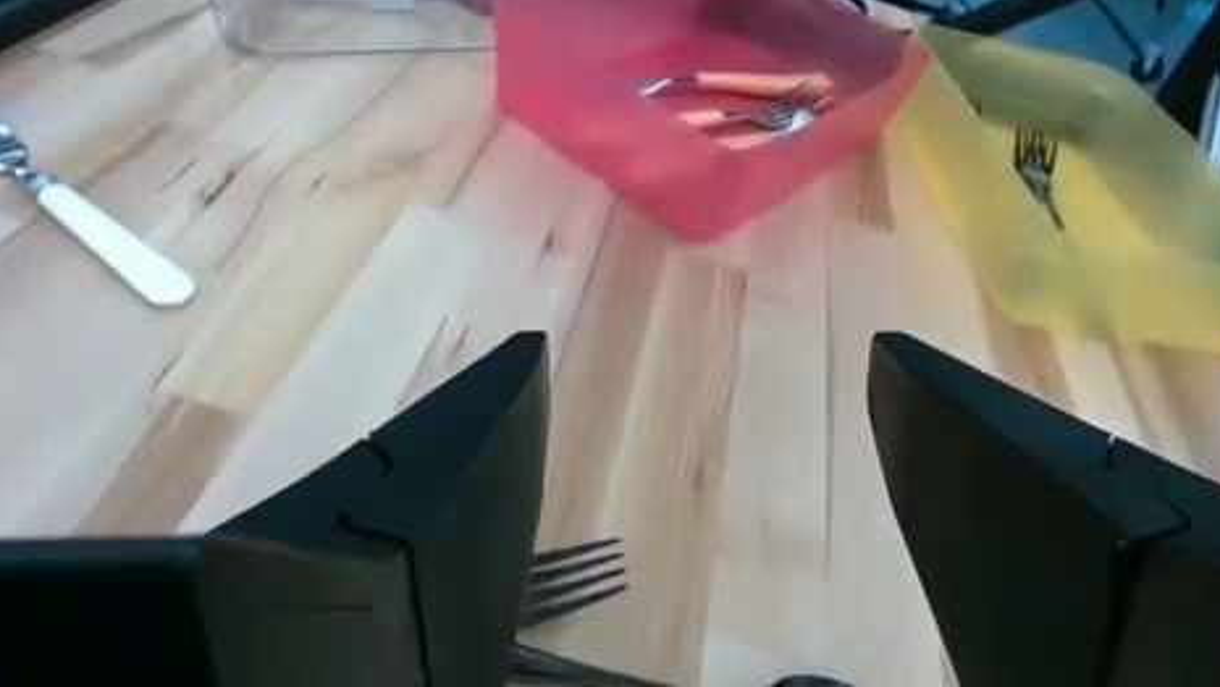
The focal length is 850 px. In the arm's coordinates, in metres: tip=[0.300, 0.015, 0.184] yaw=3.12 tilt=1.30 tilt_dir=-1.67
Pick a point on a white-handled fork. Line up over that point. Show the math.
White-handled fork: pixel (61, 195)
Spot straight below the gripper: below the image
Gap right in the image ~ -0.209 m
Gap up in the image ~ 0.212 m
Image right, in the arm's axes = (cos(yaw), sin(yaw)) = (cos(3.12), sin(3.12)) = (-1.000, 0.022)
Image up, in the arm's axes = (-sin(yaw), cos(yaw)) = (-0.022, -1.000)
Move = gap right * image right + gap up * image up = -0.209 * (-1.000, 0.022) + 0.212 * (-0.022, -1.000) = (0.204, -0.217) m
Goal = tip + move = (0.300, 0.015) + (0.204, -0.217) = (0.504, -0.202) m
Length of the move = sqrt(0.204**2 + (-0.217)**2) = 0.298 m
Already lined up (within 0.02 m)? 0.298 >= 0.02, so no
